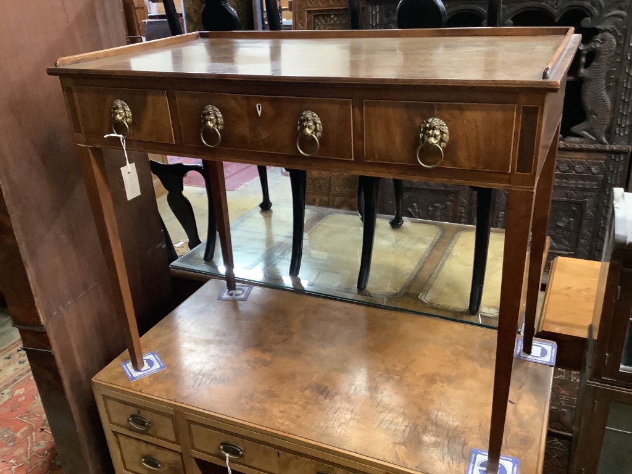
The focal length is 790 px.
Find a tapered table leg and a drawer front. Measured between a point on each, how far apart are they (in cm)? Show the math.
Tapered table leg: pixel (537, 241), depth ≈ 177.6 cm
Drawer front: pixel (268, 122), depth ≈ 144.8 cm
Difference in the image plane ≈ 62.7 cm
Depth difference = 177.6 - 144.8 = 32.8 cm
Straight-line distance = √(difference in the image plane² + depth difference²) = √(62.7² + 32.8²) = 70.8 cm
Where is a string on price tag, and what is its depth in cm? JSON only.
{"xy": [122, 145], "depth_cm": 157.1}
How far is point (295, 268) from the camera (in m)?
2.297
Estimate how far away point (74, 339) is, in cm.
184.3
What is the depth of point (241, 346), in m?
1.896
